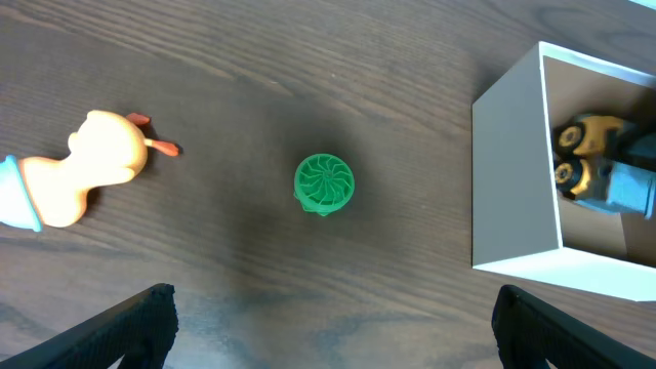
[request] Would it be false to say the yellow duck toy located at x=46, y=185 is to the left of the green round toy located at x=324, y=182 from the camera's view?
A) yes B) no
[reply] B
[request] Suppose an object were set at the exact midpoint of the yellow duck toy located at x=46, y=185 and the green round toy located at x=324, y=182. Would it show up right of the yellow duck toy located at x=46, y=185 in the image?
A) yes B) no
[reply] A
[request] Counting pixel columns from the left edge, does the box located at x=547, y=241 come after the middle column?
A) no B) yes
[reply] B
